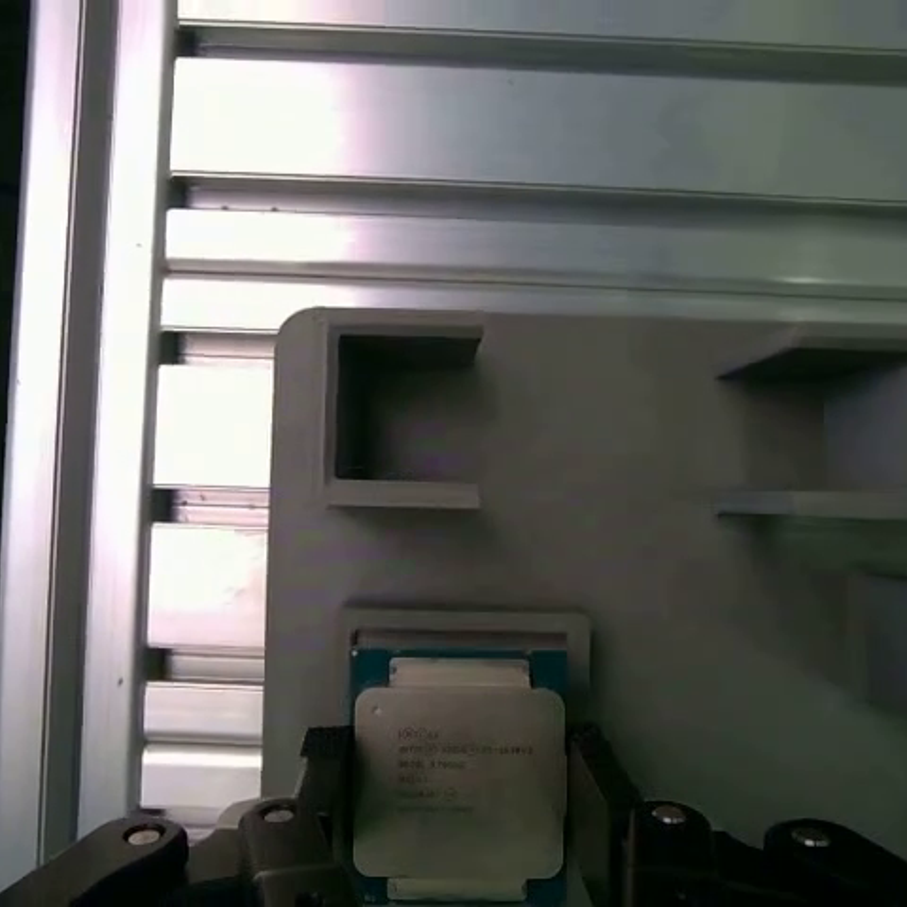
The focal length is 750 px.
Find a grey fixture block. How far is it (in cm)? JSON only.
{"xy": [851, 416], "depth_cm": 17.1}
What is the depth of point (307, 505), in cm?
18.2
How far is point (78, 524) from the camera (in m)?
0.19
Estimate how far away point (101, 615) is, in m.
0.19
